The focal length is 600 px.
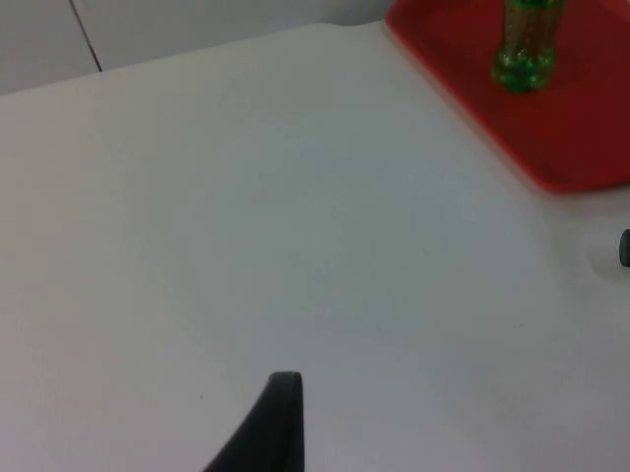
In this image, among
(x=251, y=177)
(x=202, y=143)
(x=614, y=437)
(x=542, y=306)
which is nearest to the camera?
(x=614, y=437)

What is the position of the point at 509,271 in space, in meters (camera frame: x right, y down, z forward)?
(0.152, 0.020, 0.484)

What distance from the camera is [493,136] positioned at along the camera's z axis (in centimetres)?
57.6

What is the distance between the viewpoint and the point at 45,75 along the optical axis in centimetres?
70.2

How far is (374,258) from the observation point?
0.505 m

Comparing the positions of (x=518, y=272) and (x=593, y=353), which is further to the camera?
(x=518, y=272)

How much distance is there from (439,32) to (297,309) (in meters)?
0.411

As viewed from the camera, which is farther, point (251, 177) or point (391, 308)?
point (251, 177)

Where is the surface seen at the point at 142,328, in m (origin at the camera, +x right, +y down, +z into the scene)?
(-0.140, 0.065, 0.480)

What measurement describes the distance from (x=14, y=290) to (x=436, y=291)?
1.158 ft

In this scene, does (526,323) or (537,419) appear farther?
(526,323)

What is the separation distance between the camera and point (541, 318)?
45.4cm

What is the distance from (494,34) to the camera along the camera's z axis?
697mm

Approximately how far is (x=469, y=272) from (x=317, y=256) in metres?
0.125

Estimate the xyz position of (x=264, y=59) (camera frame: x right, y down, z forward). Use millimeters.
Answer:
(-64, -220, 712)

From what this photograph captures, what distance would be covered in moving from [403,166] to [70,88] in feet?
1.333

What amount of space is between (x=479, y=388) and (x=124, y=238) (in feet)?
1.081

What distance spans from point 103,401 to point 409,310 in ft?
0.774

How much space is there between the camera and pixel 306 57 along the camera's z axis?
2.322 feet

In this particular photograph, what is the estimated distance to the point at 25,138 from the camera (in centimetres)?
65.3

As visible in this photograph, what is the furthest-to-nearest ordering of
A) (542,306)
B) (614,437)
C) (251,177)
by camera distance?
(251,177) → (542,306) → (614,437)

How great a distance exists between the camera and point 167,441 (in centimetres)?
41.7

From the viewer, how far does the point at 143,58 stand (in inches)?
28.38
